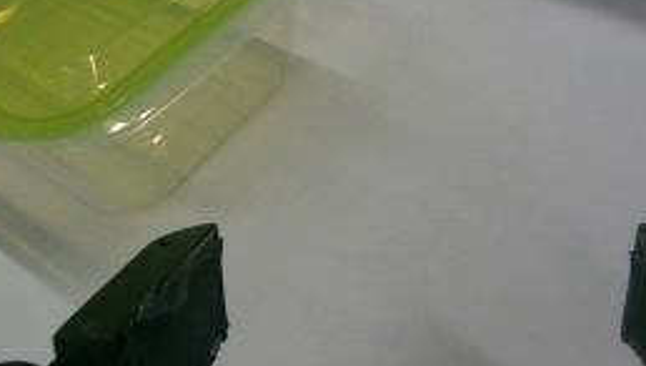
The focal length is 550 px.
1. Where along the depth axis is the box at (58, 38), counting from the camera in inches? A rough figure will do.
9 in
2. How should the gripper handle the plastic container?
Grip it gently by its sides so the thin plastic doesn't bend and the lid doesn't pop off.
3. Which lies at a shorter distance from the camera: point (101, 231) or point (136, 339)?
point (136, 339)
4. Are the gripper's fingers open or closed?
The fingers are open, with a wide gap between them.
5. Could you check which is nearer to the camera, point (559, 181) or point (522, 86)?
point (559, 181)
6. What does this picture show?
A clear plastic container with a green lid sits on a white surface, with two dark gripper fingers at the bottom of the view.
